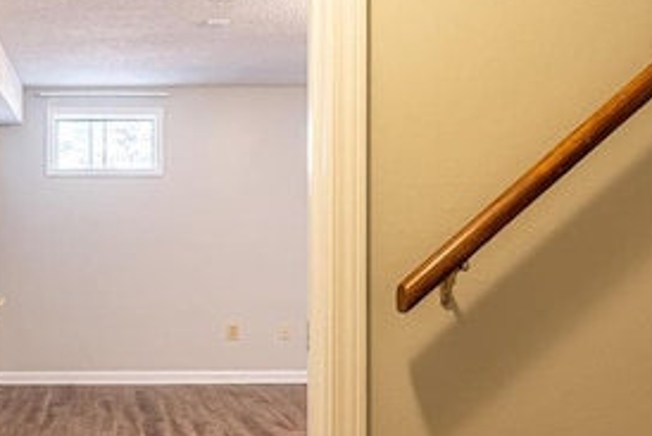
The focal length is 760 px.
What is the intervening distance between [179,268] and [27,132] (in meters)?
1.65

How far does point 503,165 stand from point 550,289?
0.23 metres

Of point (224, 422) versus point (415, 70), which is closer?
point (415, 70)

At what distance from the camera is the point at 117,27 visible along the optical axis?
14.2ft

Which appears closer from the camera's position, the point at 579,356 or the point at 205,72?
the point at 579,356

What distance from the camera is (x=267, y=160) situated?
20.5ft

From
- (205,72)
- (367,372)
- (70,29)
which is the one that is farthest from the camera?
(205,72)

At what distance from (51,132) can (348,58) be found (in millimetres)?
5080

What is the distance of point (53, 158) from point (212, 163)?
1.30 meters

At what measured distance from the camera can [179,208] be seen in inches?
239

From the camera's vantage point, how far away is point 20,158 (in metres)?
5.77

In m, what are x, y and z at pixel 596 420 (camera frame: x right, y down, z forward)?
(0.45, 0.35, 1.43)

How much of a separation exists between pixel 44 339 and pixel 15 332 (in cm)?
24

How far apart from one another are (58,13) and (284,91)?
256cm

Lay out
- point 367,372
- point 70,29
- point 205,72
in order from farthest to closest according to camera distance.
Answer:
point 205,72, point 70,29, point 367,372

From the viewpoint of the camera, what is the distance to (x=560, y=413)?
1417 millimetres

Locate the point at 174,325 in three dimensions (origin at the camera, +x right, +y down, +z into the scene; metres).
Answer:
(-1.23, 0.87, 6.01)

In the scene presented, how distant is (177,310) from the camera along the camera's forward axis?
602cm

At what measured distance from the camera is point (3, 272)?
5662 mm

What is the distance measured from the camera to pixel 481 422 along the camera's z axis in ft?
4.52

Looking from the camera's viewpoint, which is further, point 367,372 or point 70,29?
point 70,29

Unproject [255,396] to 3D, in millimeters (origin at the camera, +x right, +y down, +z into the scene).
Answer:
(-533, 1333, 5614)

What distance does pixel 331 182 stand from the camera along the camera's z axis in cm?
132
